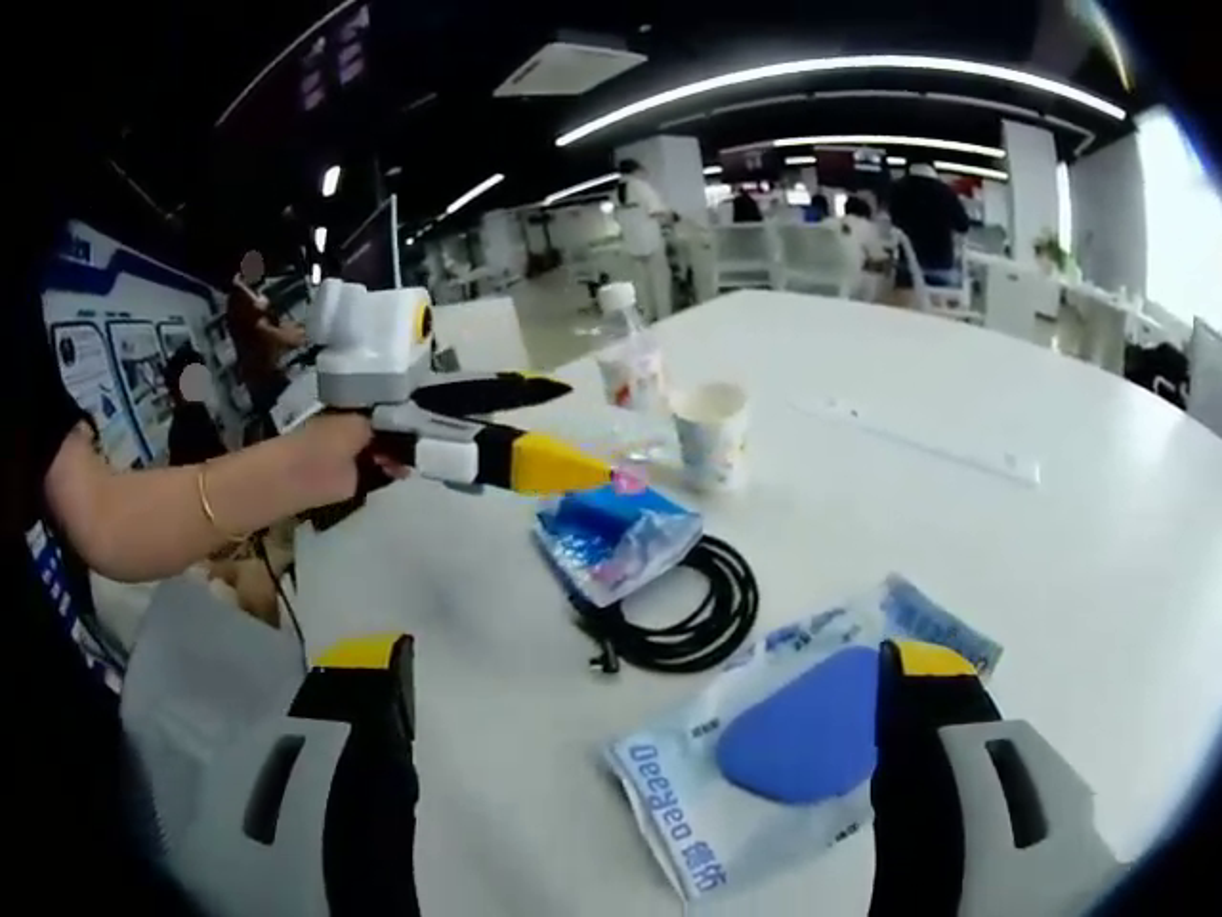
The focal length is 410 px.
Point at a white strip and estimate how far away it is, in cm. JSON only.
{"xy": [489, 182], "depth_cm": 429.3}
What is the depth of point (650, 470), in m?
0.403
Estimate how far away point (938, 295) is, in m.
1.720
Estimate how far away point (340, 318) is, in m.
0.163
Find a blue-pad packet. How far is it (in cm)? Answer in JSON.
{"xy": [621, 545], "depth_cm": 25.1}
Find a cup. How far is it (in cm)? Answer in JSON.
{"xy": [722, 444], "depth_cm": 31.6}
